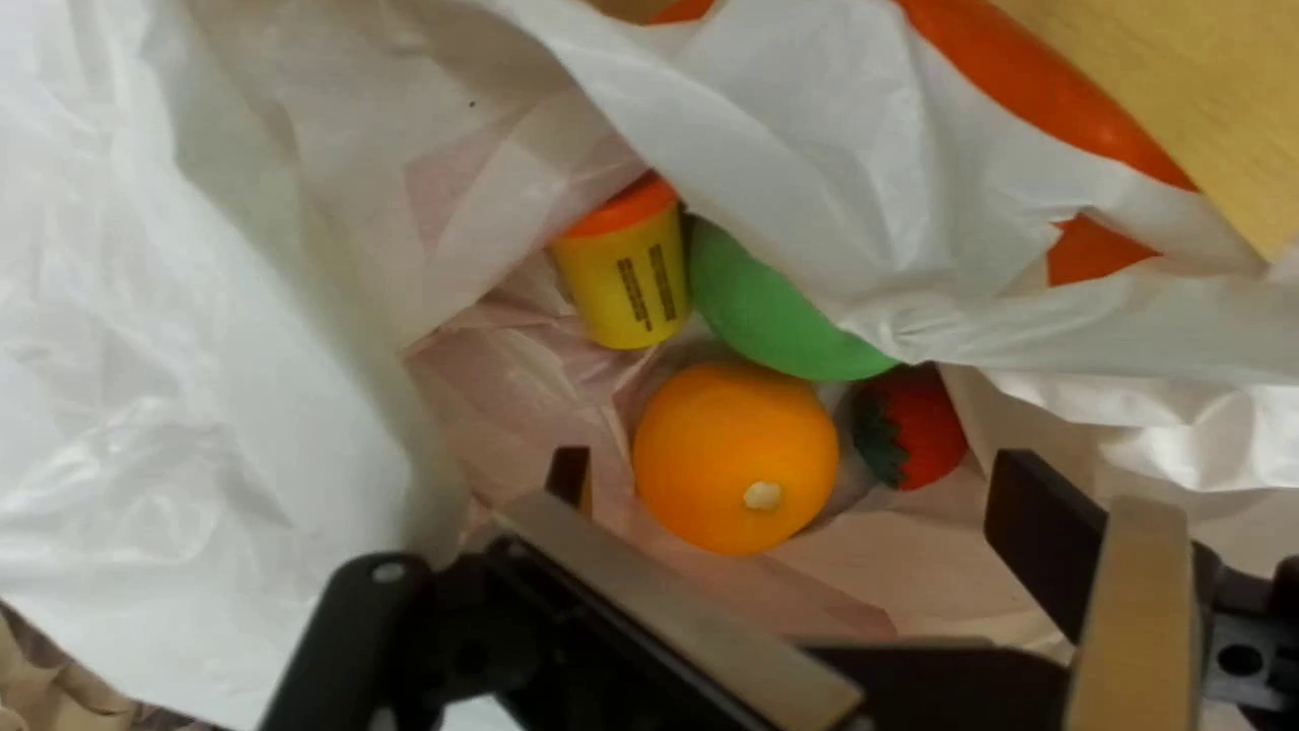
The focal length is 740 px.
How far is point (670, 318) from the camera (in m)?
0.238
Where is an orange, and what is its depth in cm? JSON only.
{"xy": [735, 457], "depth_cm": 24.9}
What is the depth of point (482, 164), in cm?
18.3
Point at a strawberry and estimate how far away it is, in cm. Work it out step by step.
Pixel: (918, 433)
Endpoints: (856, 450), (954, 409)
Apparent size = sqrt((954 - 856)^2 + (450 - 409)^2) = 106 px
Real size ≈ 4.1 cm
Distance = focal length * real size / apparent size = 740 * 4.1 / 106 = 28.6 cm
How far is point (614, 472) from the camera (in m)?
0.300
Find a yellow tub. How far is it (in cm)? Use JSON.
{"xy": [627, 273], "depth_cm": 21.9}
